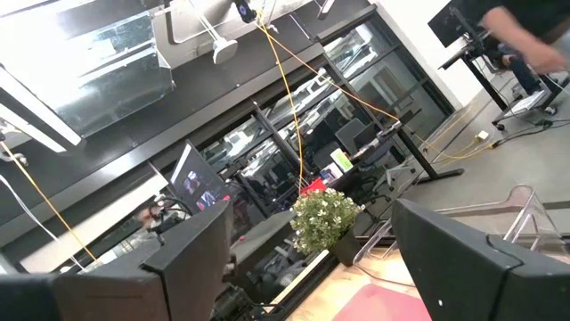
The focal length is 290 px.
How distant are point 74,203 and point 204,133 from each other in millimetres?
1505

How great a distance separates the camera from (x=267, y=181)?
3.66 meters

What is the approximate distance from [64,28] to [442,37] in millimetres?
3559

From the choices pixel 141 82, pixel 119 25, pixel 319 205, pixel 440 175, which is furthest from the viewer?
pixel 440 175

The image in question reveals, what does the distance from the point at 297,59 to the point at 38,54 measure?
2.86 metres

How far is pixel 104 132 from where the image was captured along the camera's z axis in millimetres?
3119

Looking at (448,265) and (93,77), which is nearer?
(448,265)

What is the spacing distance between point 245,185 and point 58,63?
199.3 cm

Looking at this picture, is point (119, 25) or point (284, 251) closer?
point (119, 25)

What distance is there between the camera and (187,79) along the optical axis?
351.5 centimetres

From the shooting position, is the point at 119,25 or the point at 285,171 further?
the point at 285,171

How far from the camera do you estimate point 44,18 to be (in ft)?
5.99

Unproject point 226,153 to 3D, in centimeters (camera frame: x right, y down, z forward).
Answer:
(-80.6, -8.0, 365.9)

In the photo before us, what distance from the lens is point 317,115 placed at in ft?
13.51

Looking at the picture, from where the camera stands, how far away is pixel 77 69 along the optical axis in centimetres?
227.9

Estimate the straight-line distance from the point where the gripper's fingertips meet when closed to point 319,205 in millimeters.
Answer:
634

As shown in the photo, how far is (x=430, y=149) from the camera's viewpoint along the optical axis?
4302mm

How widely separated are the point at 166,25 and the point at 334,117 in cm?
240.1

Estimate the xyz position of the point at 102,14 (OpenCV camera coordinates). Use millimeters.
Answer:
(-1352, -1046, 2060)

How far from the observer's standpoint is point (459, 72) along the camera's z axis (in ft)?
15.99

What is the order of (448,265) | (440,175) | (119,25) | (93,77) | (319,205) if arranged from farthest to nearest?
1. (440,175)
2. (93,77)
3. (119,25)
4. (319,205)
5. (448,265)

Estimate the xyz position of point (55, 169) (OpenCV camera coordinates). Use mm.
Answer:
(-2390, 99, 2912)

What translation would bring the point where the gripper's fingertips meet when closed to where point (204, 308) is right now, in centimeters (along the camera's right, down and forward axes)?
(-3.5, 2.3, -2.9)

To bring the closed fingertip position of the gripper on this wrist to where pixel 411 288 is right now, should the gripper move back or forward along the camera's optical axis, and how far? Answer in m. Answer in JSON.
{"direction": "forward", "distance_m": 0.408}

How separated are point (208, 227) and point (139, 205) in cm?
351.4

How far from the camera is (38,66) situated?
205.1cm

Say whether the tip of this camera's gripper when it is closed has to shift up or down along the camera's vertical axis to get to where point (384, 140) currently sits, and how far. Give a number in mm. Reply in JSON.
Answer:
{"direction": "up", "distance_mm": 215}
